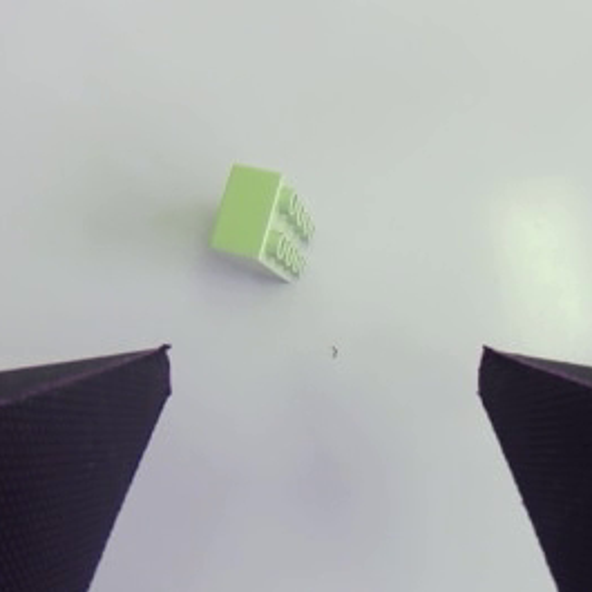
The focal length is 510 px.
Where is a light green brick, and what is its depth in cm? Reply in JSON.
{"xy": [264, 233], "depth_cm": 16.8}
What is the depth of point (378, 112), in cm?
24.1
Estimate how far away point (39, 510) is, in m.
0.062
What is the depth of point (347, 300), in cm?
22.3
